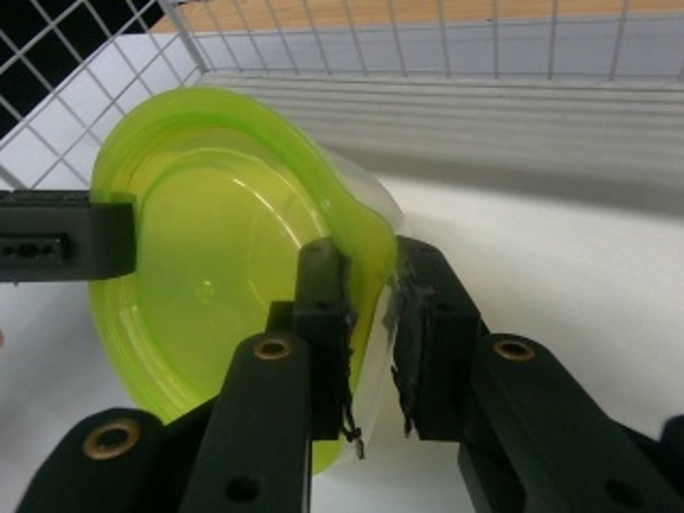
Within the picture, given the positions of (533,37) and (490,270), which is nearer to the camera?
(490,270)

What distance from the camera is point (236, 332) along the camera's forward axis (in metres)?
0.142

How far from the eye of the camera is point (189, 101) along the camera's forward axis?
0.396 feet

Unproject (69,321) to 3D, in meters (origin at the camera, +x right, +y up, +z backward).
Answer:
(-0.150, -0.036, -0.248)

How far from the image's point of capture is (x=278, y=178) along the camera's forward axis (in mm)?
120

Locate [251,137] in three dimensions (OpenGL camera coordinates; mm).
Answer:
(-23, 30, -118)

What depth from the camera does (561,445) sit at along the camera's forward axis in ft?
0.172

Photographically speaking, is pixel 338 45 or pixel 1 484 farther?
pixel 338 45

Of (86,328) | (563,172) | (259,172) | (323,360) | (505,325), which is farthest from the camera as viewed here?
(86,328)

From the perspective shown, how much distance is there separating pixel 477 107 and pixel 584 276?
4.13 inches

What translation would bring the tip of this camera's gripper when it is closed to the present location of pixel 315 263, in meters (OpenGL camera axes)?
(-0.009, 0.005, 0.018)

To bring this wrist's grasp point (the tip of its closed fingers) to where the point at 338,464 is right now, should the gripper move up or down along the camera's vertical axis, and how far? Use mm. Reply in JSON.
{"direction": "down", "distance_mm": 68}

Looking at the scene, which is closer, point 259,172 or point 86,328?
point 259,172

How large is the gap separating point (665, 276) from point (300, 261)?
0.430 ft

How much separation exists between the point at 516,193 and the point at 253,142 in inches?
4.77

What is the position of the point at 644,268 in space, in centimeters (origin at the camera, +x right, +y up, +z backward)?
(10.2, -0.4, -16.1)

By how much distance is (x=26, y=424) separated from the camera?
0.705 ft

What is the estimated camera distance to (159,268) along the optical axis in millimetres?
149

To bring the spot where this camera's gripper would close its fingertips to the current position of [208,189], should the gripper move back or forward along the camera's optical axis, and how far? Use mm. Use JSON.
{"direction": "forward", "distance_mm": 20}

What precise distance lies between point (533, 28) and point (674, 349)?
198 mm

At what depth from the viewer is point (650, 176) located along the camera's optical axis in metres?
0.181

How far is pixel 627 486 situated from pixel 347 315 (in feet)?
0.152

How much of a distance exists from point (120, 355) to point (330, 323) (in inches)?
4.28

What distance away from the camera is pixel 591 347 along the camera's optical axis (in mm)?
152

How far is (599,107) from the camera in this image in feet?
0.683

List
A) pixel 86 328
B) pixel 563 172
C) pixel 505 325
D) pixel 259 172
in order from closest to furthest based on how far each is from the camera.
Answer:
pixel 259 172 < pixel 505 325 < pixel 563 172 < pixel 86 328

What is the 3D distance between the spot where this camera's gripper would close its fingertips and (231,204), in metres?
0.044
